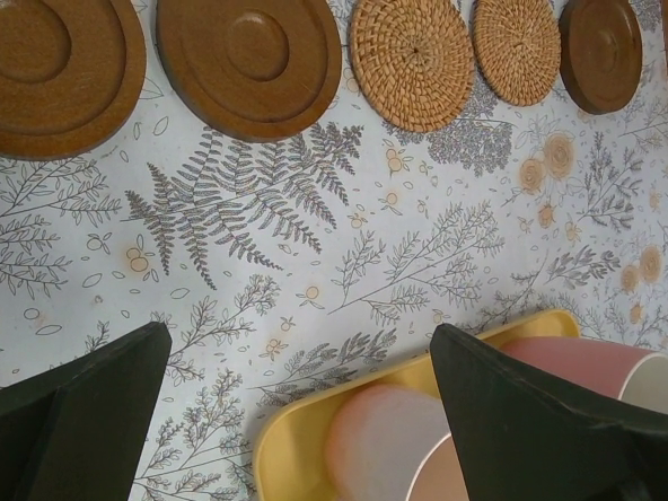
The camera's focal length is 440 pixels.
- required lateral move for the mauve cup located at (x=624, y=372): Right.
- the woven coaster located at (x=411, y=47) from gripper fingertips: 24.2 cm.
- the mauve cup located at (x=624, y=372) approach depth from fingertips: 4.4 cm.
